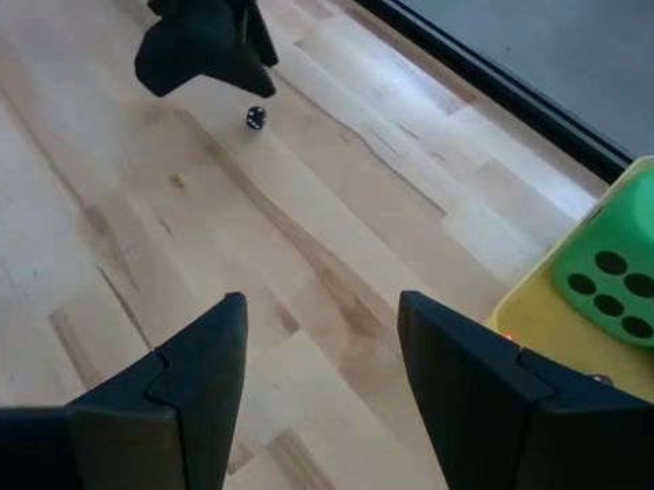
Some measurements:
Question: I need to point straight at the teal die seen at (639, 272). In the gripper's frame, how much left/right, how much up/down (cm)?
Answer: The in-plane displacement from the gripper axis to the teal die seen at (639, 272) amounts to 18.5 cm right and 4.7 cm down.

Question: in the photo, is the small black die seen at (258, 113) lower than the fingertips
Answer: No.

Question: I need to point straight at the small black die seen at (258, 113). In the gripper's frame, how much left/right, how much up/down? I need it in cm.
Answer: To center the small black die seen at (258, 113) on the tool axis, the gripper moves 3.8 cm left and 2.6 cm up.

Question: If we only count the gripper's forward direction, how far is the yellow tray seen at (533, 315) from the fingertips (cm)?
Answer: Roughly 16.8 cm.

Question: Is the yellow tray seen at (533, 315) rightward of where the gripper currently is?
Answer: yes

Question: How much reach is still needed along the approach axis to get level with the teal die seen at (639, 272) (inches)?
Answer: The teal die seen at (639, 272) is 5.1 in ahead.

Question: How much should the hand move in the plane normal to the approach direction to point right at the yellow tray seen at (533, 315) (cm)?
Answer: To line the gripper up with the yellow tray seen at (533, 315) in its own frame, it should move 15.3 cm right and 9.5 cm down.

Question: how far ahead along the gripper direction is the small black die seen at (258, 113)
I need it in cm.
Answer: Around 29.1 cm to go.

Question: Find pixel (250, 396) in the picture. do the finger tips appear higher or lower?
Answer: The finger tips are higher in the picture.

